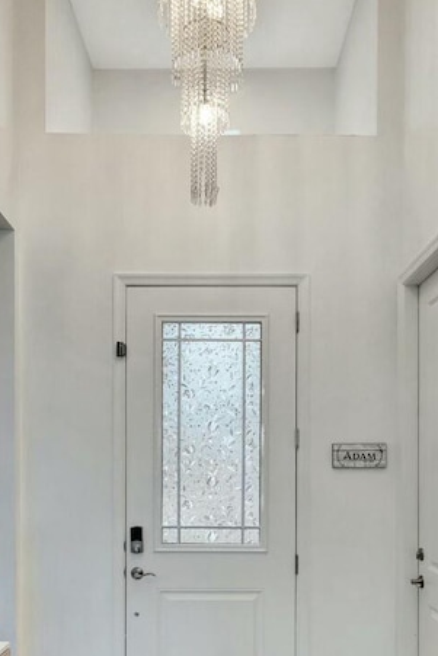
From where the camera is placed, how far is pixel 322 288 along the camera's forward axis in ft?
10.4

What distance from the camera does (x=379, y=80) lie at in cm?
338

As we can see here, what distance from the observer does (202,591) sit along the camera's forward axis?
287cm

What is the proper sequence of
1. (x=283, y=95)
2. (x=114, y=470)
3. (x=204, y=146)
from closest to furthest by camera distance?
(x=204, y=146)
(x=114, y=470)
(x=283, y=95)

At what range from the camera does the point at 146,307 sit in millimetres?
3138

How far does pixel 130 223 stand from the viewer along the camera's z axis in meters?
3.21

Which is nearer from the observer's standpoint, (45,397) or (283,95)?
(45,397)

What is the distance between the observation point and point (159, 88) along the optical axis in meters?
4.62

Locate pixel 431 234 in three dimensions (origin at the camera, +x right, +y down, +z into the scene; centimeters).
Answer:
(87, -35, 274)

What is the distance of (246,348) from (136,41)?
2305 mm

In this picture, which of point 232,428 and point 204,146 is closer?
point 204,146

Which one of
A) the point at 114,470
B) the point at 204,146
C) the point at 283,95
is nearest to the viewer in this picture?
the point at 204,146

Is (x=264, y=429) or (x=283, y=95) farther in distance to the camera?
(x=283, y=95)

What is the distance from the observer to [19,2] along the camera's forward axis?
11.1 feet

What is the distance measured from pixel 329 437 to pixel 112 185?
63.0 inches

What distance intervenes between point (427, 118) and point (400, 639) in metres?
2.30

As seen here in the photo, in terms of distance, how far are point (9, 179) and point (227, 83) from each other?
1.16m

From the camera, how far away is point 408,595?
2.74 m

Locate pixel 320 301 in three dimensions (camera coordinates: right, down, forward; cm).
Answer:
(49, -10, 314)

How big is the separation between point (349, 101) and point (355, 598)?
2843mm

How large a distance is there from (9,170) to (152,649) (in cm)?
235

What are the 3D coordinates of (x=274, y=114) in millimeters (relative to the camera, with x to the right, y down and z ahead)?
(366, -1372, 4635)

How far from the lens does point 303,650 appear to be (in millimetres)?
2787
